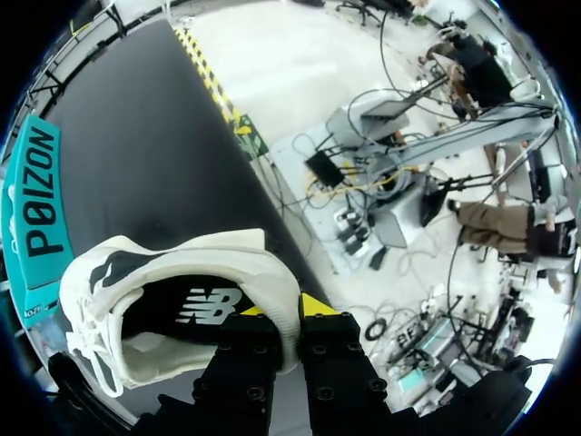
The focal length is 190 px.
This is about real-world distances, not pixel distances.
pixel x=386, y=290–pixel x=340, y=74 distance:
163cm
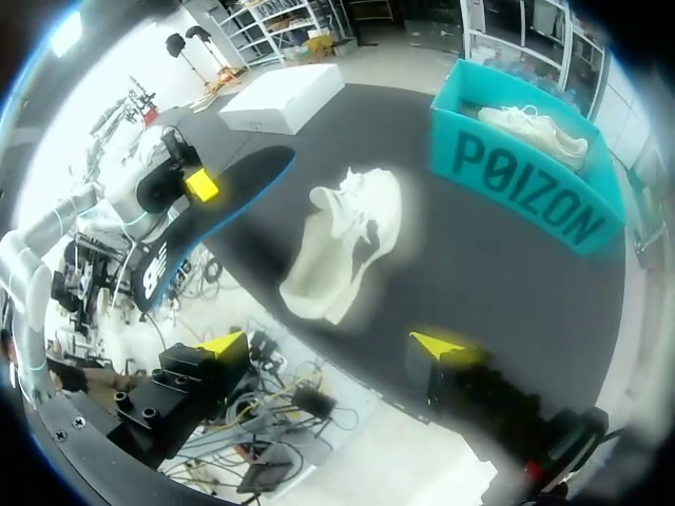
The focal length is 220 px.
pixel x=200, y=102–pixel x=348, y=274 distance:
154cm
